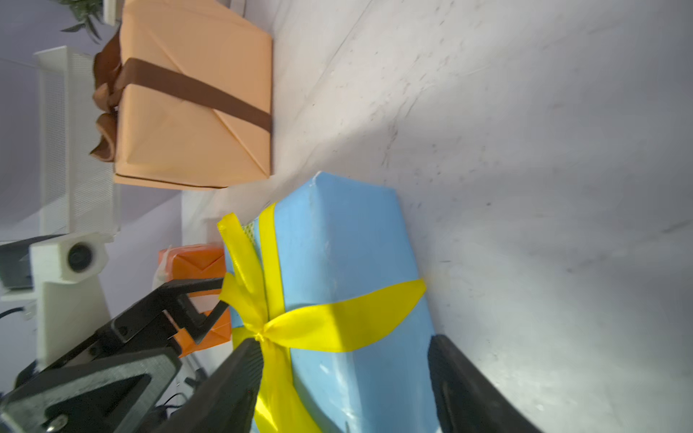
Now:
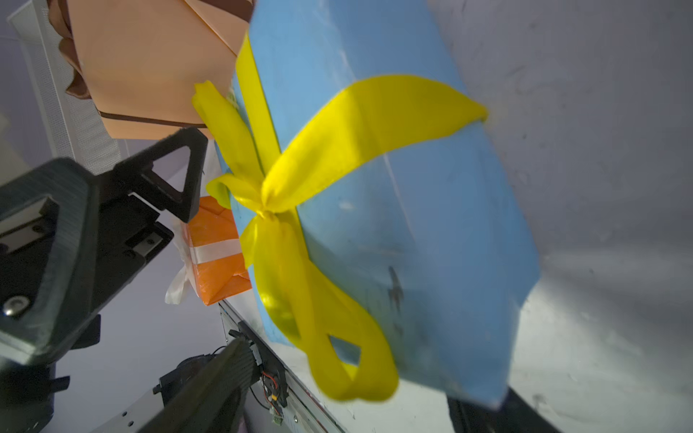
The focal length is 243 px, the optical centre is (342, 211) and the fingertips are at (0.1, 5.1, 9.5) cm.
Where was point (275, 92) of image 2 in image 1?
[287, 261]
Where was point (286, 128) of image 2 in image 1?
[292, 289]
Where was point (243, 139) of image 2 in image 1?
[255, 271]
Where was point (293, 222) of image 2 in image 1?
[286, 355]
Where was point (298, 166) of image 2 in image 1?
[296, 325]
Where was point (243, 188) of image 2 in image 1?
[249, 313]
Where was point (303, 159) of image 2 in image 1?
[300, 323]
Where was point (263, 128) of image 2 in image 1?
[273, 277]
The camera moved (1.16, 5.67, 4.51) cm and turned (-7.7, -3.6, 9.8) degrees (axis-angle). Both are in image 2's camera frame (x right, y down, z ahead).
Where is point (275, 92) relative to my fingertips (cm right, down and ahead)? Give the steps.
Same point in image 1: (287, 261)
Lens distortion: small, but non-square pixels can throw off triangulation
Depth ≈ 8.9 cm
Right of the camera ≈ -2.5 cm
Down from the camera ≈ -4.1 cm
Offset = (right, down, depth) - fingertips = (-2.5, -4.1, 8.9) - (0.1, 5.1, 9.5) = (-2.6, -9.2, -0.6) cm
Is that point where the fingertips would close? no
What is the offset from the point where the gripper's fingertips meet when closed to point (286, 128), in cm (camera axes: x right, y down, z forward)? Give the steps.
Same point in image 1: (292, 289)
Lens distortion: small, but non-square pixels can throw off triangulation
Depth ≈ 8.7 cm
Right of the camera ≈ -2.0 cm
Down from the camera ≈ -2.8 cm
Offset = (right, down, depth) - fingertips = (-2.0, -2.8, 8.7) - (0.1, 5.1, 9.5) = (-2.1, -7.9, -0.8) cm
Is that point where the fingertips would close? no
